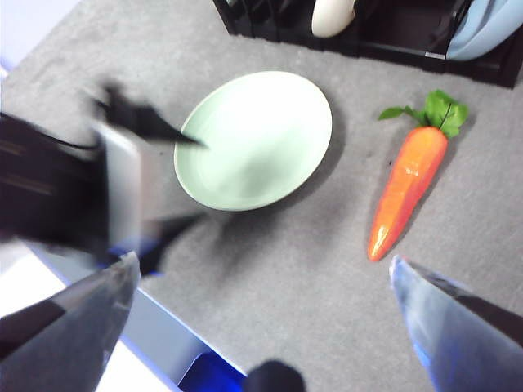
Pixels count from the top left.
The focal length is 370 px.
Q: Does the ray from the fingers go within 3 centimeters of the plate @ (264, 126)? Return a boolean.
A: true
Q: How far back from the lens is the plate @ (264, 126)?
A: 47.4 centimeters
